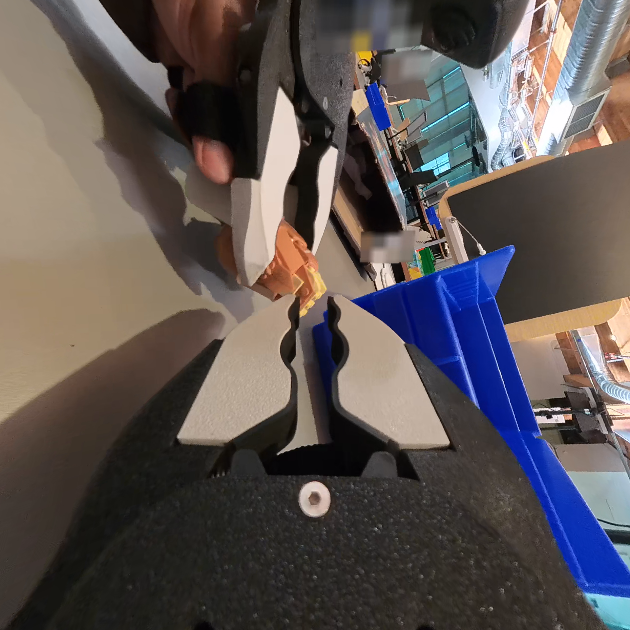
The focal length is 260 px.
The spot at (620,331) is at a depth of 188.0 inches.
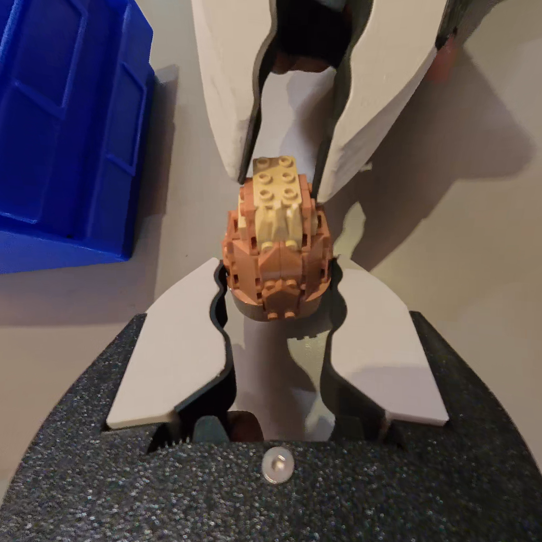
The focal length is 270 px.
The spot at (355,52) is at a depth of 3.2 inches.
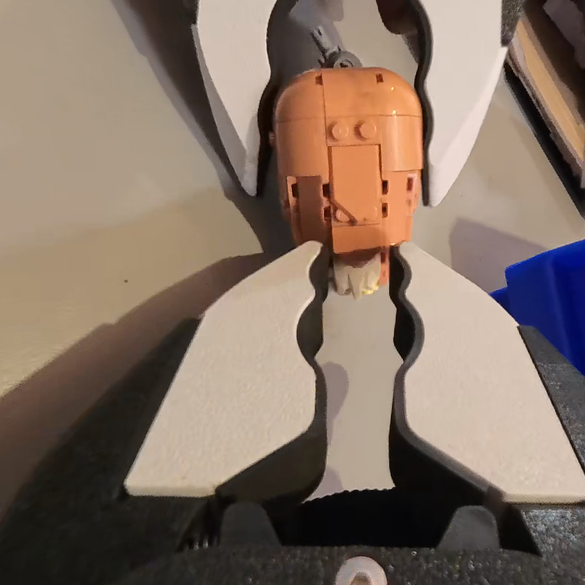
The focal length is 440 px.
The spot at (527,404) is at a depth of 2.9 inches.
